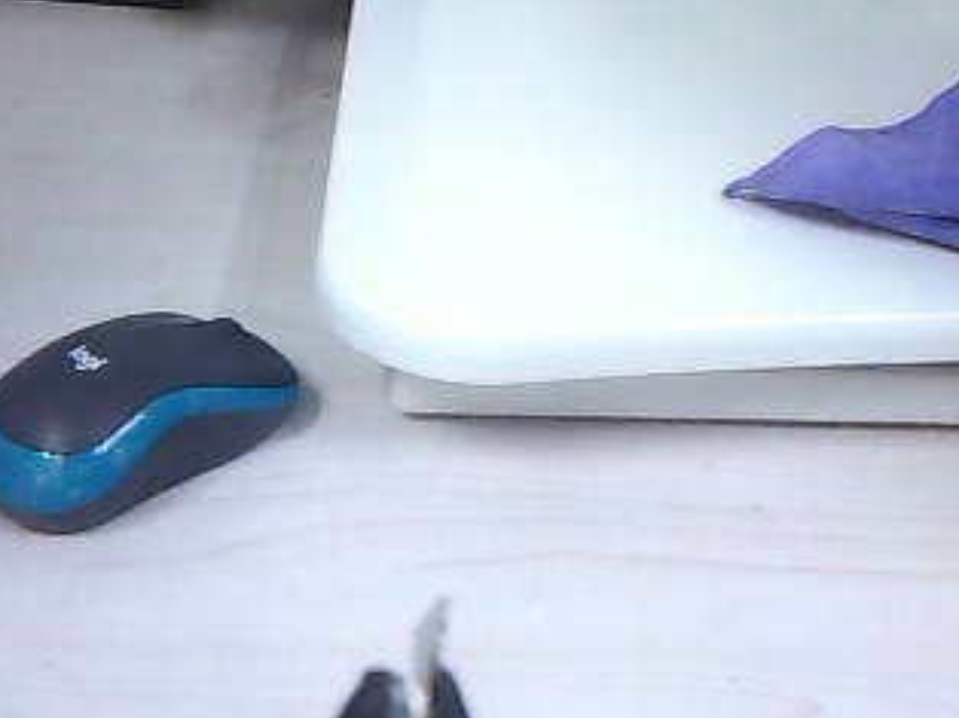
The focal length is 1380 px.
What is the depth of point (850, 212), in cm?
43.7
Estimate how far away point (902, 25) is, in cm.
62.7
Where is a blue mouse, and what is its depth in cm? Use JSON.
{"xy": [142, 401], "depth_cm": 37.0}
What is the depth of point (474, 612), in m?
0.355
